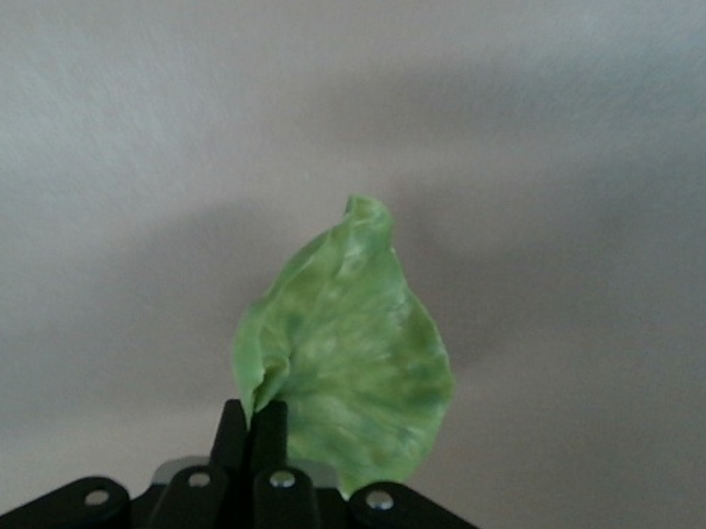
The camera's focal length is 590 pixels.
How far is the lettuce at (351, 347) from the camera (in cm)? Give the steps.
Real size ≈ 6.4 cm
Endpoints: (276, 278), (438, 428)
Apparent size = √((438 − 276)² + (428 − 278)²) = 221 px
Depth = focal length × real size / apparent size = 590 × 6.4 / 221 = 17.1 cm
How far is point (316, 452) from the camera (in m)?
0.161
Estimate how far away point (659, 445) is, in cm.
28.6
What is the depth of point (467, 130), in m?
0.264
